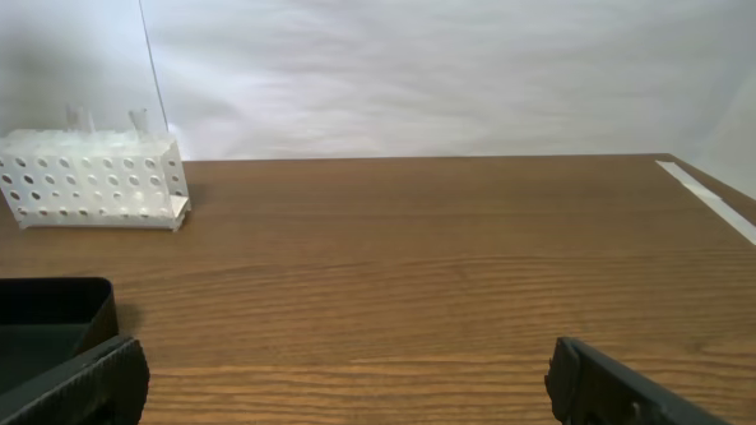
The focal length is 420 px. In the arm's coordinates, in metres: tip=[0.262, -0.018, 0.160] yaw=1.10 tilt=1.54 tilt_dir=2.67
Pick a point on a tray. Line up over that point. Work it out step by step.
Tray: pixel (17, 324)
Spot straight below the gripper: below the picture
Gap right in the picture ≈ -0.271 m
Gap up in the picture ≈ 0.178 m
Picture right, in the arm's axes = (cos(yaw), sin(yaw)) = (cos(1.10), sin(1.10)) = (0.454, 0.891)
Picture up, in the arm's axes = (-sin(yaw), cos(yaw)) = (-0.891, 0.454)
Move = gap right · picture right + gap up · picture up = -0.271 · (0.454, 0.891) + 0.178 · (-0.891, 0.454) = (-0.282, -0.161) m
New position = tip + move = (0.262, -0.018) + (-0.282, -0.161) = (-0.020, -0.179) m
Distance to move = √((-0.282)² + (-0.161)²) = 0.325 m
Already lined up (within 0.02 m)? 0.325 ≥ 0.02, so no
